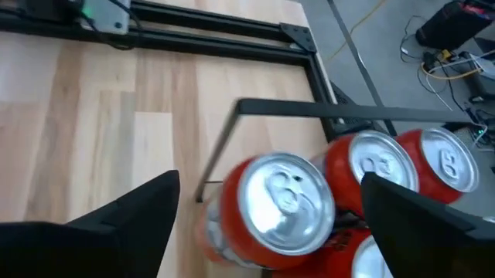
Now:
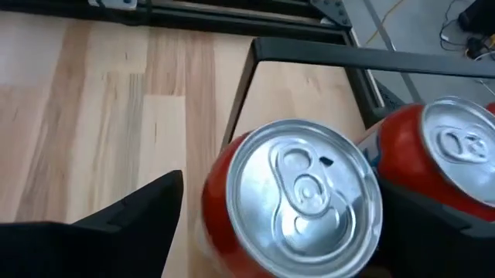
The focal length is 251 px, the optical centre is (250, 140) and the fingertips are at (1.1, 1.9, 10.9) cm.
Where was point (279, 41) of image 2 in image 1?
[256, 101]
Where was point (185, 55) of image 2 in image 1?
[171, 75]
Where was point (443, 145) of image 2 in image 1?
[363, 166]
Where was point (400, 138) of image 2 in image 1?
[337, 162]
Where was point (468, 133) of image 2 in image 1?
[380, 158]
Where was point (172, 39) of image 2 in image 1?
[159, 60]
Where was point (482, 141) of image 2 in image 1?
[389, 163]
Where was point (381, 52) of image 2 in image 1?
[330, 106]
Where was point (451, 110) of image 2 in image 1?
[372, 141]
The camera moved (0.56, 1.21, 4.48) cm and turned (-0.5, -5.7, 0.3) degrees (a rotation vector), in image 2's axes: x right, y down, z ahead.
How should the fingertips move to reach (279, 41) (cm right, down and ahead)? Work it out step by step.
Match in image 1: (256, 101)
Lens distortion: small
Corrected for the turn = (256, 101) rotated by (0.5, 5.7, -0.3) degrees = (281, 98)
Disparity in y = 98 − 41 = 57 px
Pixels from centre = 98 − 140 = -42 px
Depth = (focal length × move down − pixels from centre × move ahead) ÷ disparity = (251 × 1.21 − (-42) × 4.48) ÷ 57 = (303.71 − (-188.16)) ÷ 57 = 491.87 ÷ 57 = 8.6 cm
Right of the camera = (x − centre x) × depth ÷ focal length = (279 − 250) × 8.6 ÷ 251 = 1.0 cm
Down from the camera = (y − centre y) × depth ÷ focal length = (41 − 140) × 8.6 ÷ 251 = -3.4 cm
Offset = (right, down, depth) − fingertips = (1.0, -3.4, 8.6) − (1.1, 1.9, 10.9) = (-0.1, -5.3, -2.3) cm
Would the fingertips close on that exact spot? no
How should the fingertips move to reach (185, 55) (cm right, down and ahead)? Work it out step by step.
Match in image 1: (171, 75)
Lens distortion: small
Corrected for the turn = (171, 75) rotated by (0.5, 5.7, -0.3) degrees = (197, 75)
Disparity in y = 75 − 55 = 20 px
Pixels from centre = 75 − 140 = -65 px
Depth = (focal length × move down − pixels from centre × move ahead) ÷ disparity = (251 × 1.21 − (-65) × 4.48) ÷ 20 = (303.71 − (-291.2)) ÷ 20 = 594.91 ÷ 20 = 29.7 cm
Right of the camera = (x − centre x) × depth ÷ focal length = (185 − 250) × 29.7 ÷ 251 = -7.7 cm
Down from the camera = (y − centre y) × depth ÷ focal length = (55 − 140) × 29.7 ÷ 251 = -10.1 cm
Offset = (right, down, depth) − fingertips = (-7.7, -10.1, 29.7) − (1.1, 1.9, 10.9) = (-8.8, -12.0, 18.8) cm
Would the fingertips close on that exact spot? no
